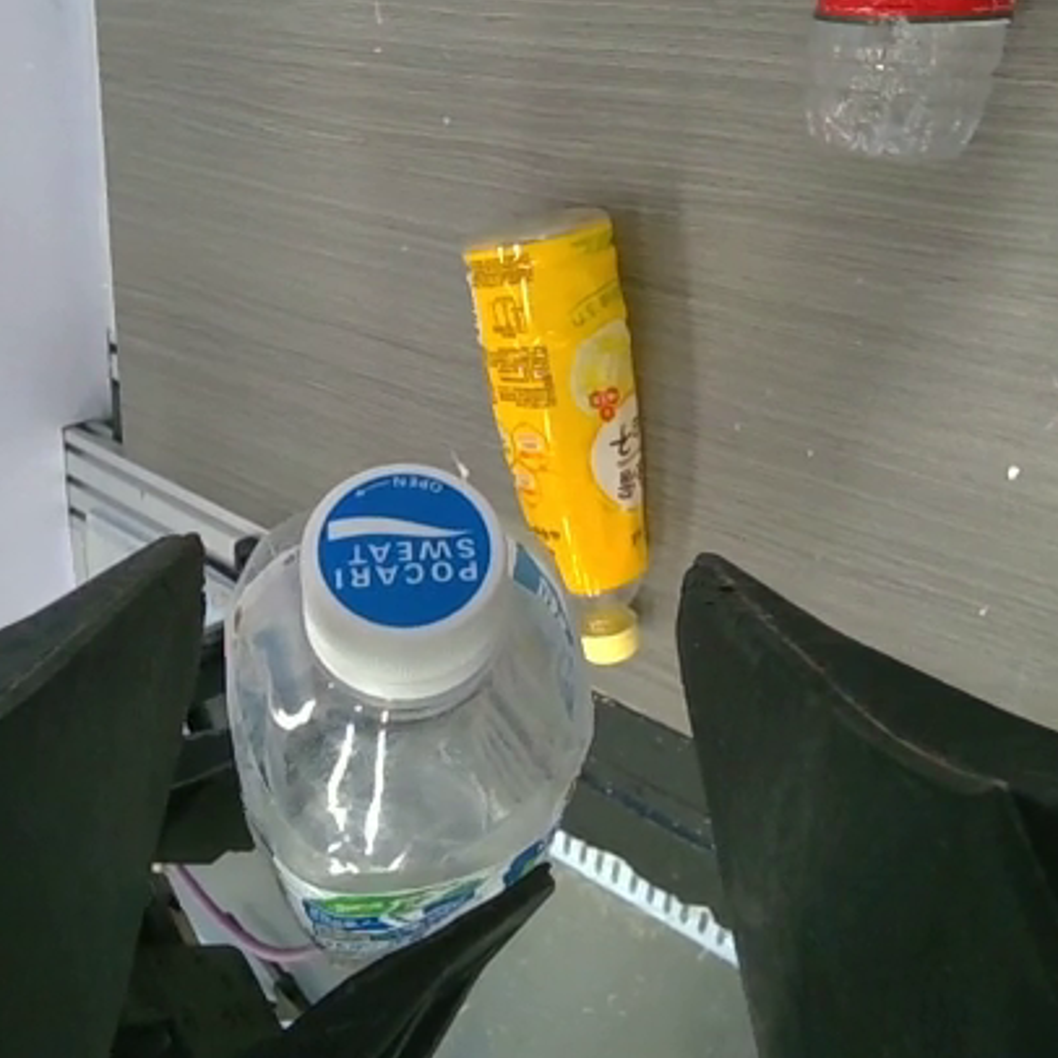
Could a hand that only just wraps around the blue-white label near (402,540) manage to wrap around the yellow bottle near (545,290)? No.
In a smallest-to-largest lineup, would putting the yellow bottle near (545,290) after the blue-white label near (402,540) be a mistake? No.
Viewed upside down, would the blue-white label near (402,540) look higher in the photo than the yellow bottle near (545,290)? Yes.
